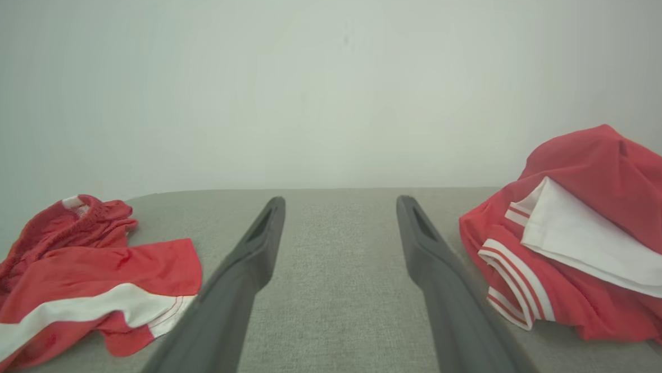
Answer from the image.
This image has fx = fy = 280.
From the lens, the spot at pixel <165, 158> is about 59.2cm away.
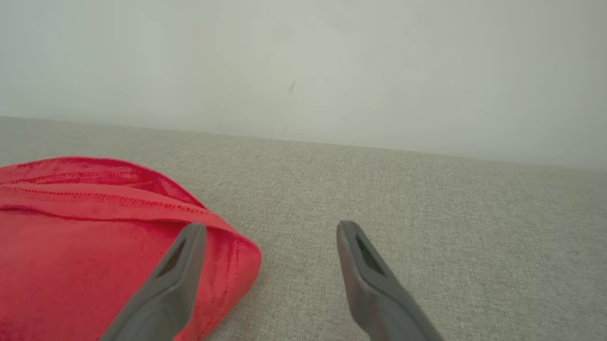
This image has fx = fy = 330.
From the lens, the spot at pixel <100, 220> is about 16.0cm away.
